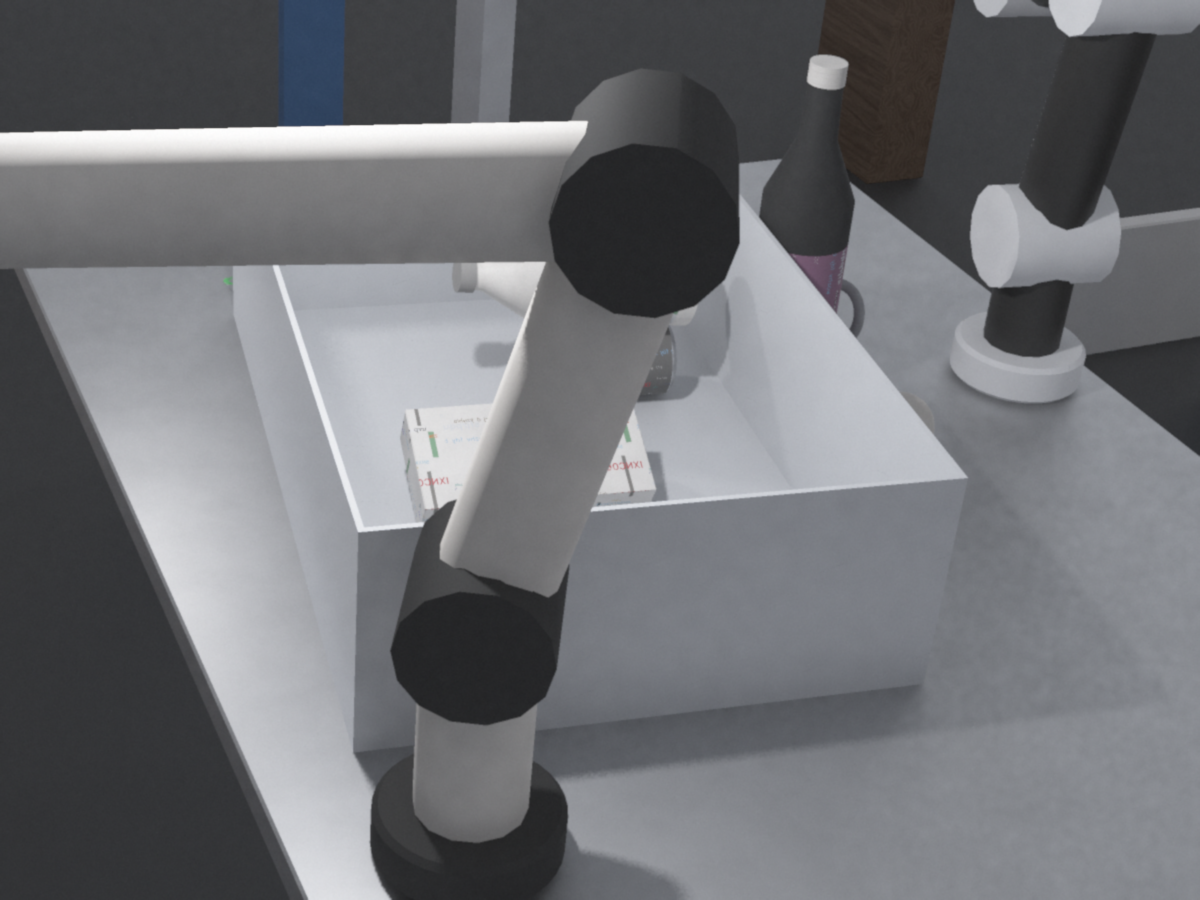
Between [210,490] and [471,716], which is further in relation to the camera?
[210,490]

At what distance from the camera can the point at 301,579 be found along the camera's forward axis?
1411mm

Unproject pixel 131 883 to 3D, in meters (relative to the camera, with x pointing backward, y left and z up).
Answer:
(-2.415, 0.575, -0.532)

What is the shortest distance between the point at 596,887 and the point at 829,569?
10.41 inches

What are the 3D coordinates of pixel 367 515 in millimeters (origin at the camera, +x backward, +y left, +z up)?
(-1483, 175, -49)

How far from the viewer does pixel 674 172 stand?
90.5 centimetres

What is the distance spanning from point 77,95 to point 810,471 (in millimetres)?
3385

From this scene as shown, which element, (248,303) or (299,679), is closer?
(299,679)

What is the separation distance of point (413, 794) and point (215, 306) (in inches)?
27.96

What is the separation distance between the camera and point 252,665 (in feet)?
4.342

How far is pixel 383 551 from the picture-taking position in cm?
118.1

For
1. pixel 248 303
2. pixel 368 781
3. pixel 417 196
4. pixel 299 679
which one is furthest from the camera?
pixel 248 303

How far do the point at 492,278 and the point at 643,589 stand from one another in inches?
15.91

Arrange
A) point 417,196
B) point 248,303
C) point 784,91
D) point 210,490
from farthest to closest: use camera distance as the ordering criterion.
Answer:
point 784,91, point 248,303, point 210,490, point 417,196

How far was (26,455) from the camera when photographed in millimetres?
3212

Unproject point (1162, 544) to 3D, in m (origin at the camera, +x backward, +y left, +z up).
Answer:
(-1.548, -0.442, -0.074)

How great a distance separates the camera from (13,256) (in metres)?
0.981

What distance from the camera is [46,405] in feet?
10.987

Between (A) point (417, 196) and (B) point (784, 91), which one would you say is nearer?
(A) point (417, 196)

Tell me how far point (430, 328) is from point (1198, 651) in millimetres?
711

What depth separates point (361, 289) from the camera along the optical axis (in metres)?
1.758

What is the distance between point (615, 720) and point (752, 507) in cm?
17.8

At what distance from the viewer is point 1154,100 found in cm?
508.4
